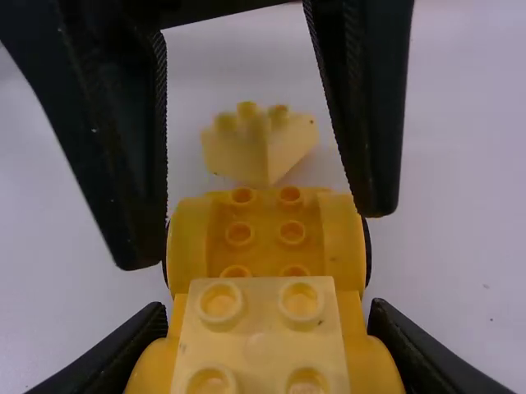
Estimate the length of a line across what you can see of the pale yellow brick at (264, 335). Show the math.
Real size ≈ 3.2 cm
Edges: (180, 335), (342, 335)
Size in the image = 342 - 180 = 162 px
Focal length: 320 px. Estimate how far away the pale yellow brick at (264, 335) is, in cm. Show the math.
Distance = focal length × real size / size in the image = 320 × 3.2 / 162 = 6.3 cm
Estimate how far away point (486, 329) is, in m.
0.098
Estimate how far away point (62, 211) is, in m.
0.146
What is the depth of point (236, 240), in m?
0.097
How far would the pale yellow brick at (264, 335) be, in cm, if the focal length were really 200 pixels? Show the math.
Distance = focal length × real size / size in the image = 200 × 3.2 / 162 = 4.0 cm
